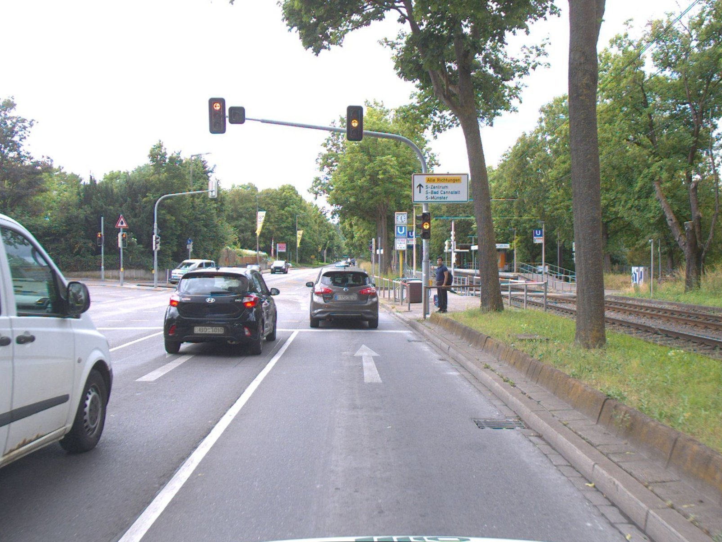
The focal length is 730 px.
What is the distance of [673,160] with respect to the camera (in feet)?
121

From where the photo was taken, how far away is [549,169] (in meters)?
54.4

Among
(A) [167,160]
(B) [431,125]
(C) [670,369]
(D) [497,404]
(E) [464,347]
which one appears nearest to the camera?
(C) [670,369]

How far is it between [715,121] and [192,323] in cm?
3387

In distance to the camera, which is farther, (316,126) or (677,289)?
(677,289)

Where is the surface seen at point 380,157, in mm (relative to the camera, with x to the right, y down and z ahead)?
(1388, -7520, 50859)

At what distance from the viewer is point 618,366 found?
26.4 feet

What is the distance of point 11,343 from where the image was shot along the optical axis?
14.7 ft

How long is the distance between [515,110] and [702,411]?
55.0 feet

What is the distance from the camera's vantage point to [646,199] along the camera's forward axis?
121ft

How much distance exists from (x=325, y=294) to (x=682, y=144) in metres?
27.7

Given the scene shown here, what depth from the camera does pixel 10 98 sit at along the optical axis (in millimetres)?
53428

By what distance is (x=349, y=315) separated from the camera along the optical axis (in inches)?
700

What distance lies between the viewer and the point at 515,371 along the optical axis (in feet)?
32.0

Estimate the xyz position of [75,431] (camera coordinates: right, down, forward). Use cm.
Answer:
(-228, 122, 588)

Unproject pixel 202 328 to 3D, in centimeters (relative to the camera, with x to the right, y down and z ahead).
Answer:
(-269, 92, 1244)

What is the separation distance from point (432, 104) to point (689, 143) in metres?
20.3

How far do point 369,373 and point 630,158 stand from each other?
30000 mm

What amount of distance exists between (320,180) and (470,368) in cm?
5174

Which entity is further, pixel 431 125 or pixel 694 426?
pixel 431 125

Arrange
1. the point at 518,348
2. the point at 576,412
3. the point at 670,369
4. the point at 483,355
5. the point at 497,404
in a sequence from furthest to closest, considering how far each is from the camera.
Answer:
the point at 483,355
the point at 518,348
the point at 497,404
the point at 670,369
the point at 576,412

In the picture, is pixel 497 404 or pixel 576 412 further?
pixel 497 404

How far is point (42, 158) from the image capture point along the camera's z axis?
180ft
